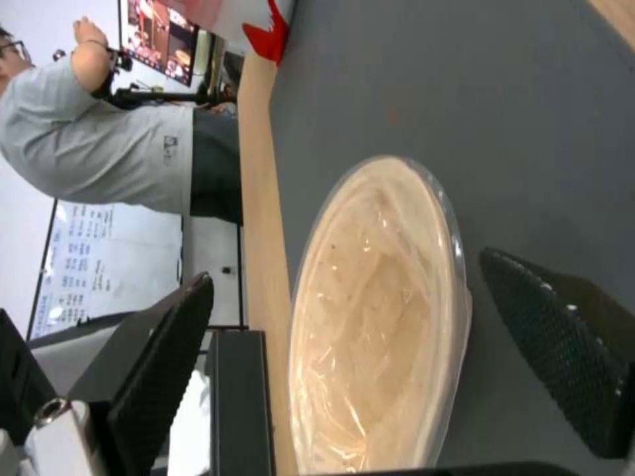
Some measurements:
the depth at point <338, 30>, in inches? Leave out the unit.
17.3
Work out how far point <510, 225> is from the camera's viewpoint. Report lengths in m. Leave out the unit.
0.201
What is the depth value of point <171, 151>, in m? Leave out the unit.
1.153
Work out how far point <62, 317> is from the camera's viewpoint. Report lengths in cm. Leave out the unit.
201.3
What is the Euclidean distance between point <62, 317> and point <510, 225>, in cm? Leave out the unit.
253.9
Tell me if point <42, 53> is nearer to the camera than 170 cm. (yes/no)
No.
